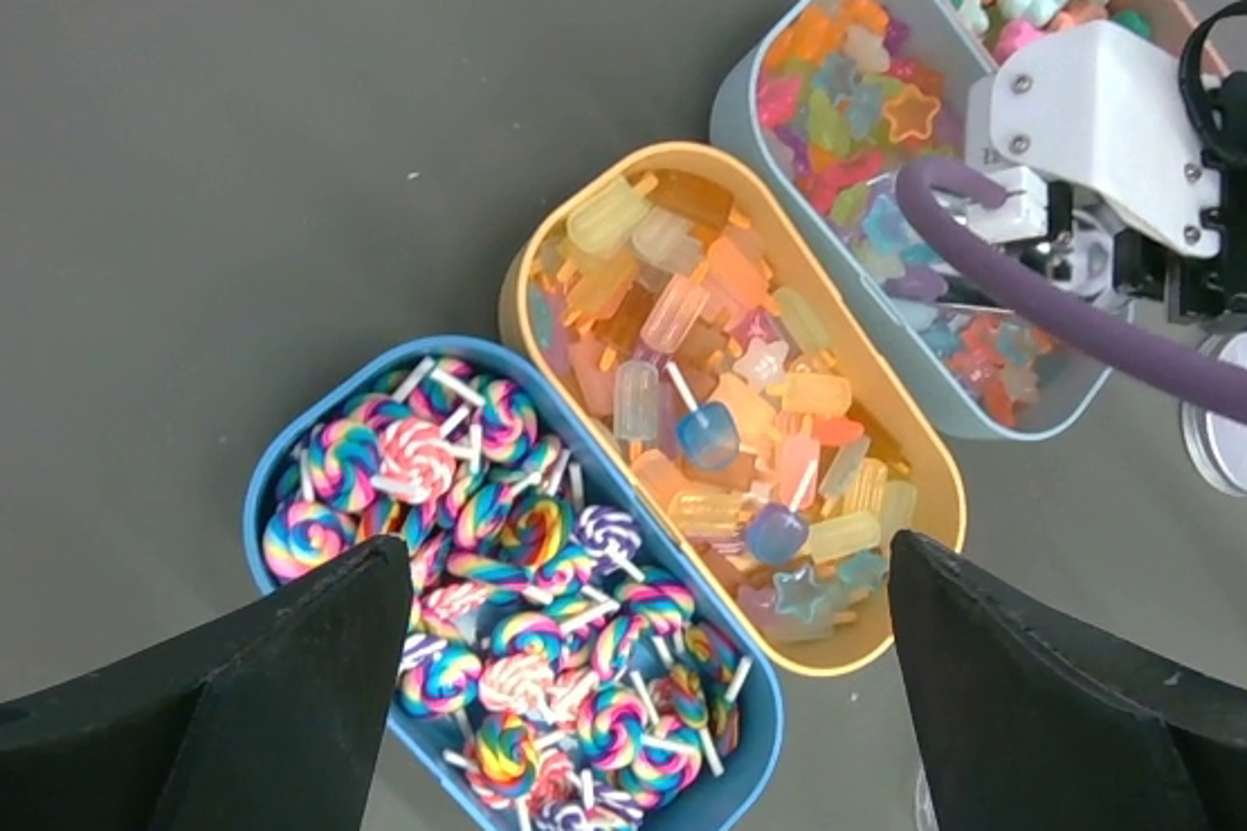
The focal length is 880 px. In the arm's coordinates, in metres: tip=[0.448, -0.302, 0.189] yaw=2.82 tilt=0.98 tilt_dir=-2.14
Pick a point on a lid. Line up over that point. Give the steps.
Lid: pixel (1241, 459)
Spot straight below the gripper: (500, 531)
Offset right in the image ~ 0.366 m
Offset up in the image ~ 0.030 m
Image right, in the arm's axes = (cos(yaw), sin(yaw)) = (cos(2.82), sin(2.82)) = (-0.949, 0.316)
Image up, in the arm's axes = (-sin(yaw), cos(yaw)) = (-0.316, -0.949)
Move = offset right * image right + offset up * image up = 0.366 * (-0.949, 0.316) + 0.030 * (-0.316, -0.949) = (-0.357, 0.087) m
Goal = tip + move = (0.448, -0.302) + (-0.357, 0.087) = (0.091, -0.215) m
Distance to move = sqrt((-0.357)**2 + 0.087**2) = 0.367 m
Lined up before moving (within 0.02 m)? 0.367 >= 0.02, so no
